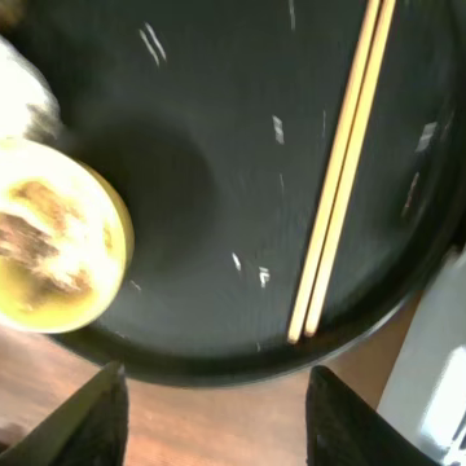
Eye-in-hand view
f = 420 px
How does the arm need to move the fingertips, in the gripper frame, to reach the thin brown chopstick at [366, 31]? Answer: Right by 4.0 inches, up by 3.0 inches, forward by 9.0 inches.
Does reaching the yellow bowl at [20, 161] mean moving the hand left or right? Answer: Left.
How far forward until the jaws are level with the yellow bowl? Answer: 8.5 inches.
